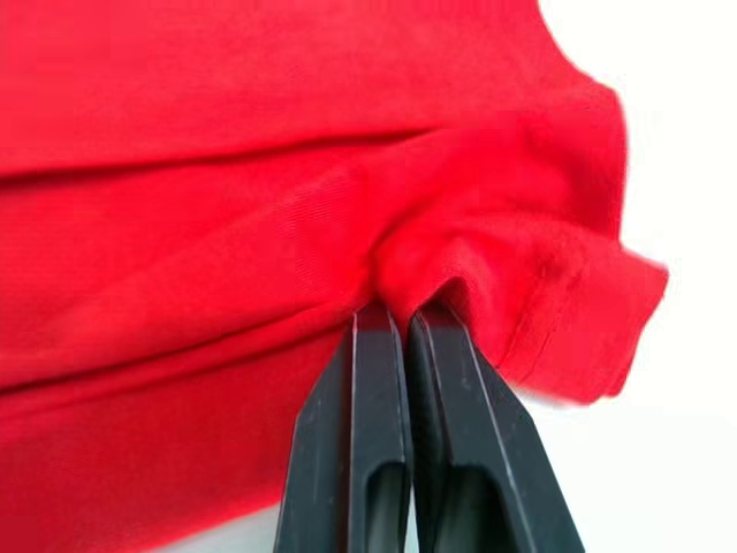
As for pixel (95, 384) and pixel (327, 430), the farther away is pixel (95, 384).
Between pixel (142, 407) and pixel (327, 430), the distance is 4.5 cm.
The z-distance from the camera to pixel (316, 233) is 9.3 cm.
